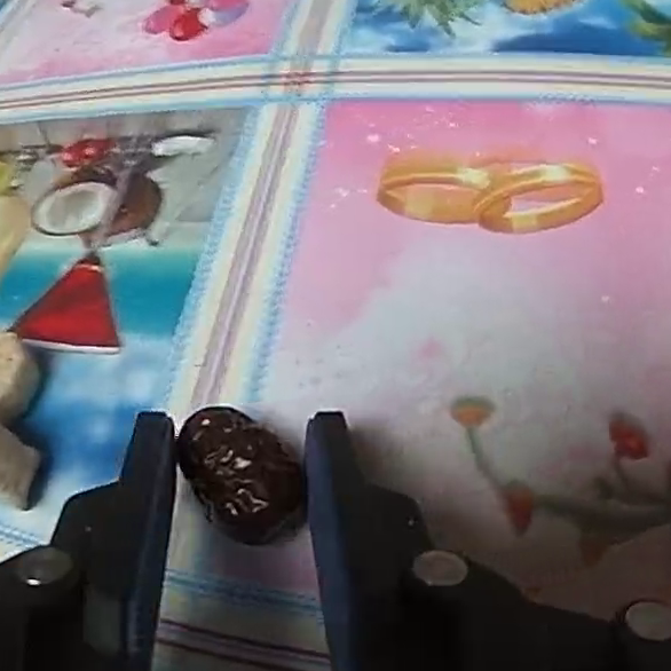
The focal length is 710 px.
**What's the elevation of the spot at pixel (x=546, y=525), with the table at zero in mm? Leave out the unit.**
0

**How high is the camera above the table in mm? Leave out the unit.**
123

